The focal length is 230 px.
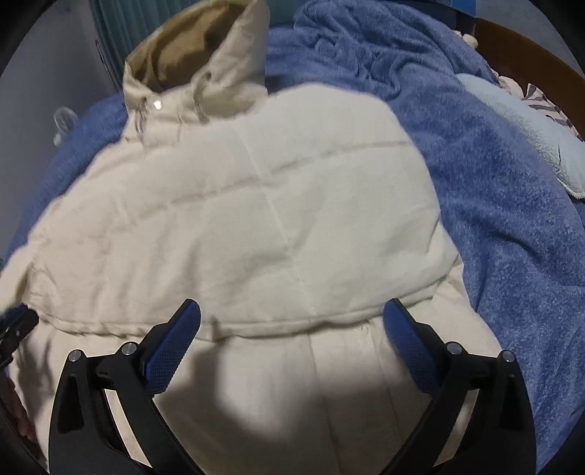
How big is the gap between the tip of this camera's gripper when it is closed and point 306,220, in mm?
49

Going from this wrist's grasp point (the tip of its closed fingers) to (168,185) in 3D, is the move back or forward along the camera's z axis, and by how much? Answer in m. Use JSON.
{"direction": "forward", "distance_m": 0.033}

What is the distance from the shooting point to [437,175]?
20.4 cm

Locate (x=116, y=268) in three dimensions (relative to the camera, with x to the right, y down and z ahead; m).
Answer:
(-0.131, 0.020, 0.129)

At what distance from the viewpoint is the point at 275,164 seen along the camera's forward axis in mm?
156

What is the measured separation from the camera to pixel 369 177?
0.142 metres

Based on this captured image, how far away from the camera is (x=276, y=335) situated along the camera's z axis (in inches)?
4.66

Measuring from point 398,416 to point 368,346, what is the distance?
1.74 inches

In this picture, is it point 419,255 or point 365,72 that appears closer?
point 419,255

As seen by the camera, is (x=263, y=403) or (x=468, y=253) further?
(x=468, y=253)

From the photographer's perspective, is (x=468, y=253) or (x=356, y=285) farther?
(x=468, y=253)

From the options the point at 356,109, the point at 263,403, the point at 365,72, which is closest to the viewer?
the point at 263,403

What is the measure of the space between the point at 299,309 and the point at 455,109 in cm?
33.0

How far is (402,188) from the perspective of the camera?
0.141 metres

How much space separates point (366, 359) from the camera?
0.102m

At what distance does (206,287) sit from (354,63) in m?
0.521

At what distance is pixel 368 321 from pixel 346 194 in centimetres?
7.7

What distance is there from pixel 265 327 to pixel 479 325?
5.03 inches

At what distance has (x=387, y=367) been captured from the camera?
96 millimetres

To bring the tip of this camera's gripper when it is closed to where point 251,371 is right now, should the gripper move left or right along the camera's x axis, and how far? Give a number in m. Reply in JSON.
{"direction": "left", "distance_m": 0.023}

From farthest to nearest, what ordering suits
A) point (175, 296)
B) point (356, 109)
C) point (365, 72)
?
point (365, 72), point (356, 109), point (175, 296)

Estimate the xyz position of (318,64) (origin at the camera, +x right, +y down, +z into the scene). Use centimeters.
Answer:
(5.4, -38.1, 37.6)

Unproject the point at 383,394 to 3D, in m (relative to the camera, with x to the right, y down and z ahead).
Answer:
(0.046, 0.077, 0.088)

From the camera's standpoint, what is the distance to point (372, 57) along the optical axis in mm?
355

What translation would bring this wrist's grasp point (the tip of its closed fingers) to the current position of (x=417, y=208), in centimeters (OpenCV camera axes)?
(8.2, -5.8, 0.5)

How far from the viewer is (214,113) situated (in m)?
0.252

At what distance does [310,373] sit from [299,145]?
0.153 meters
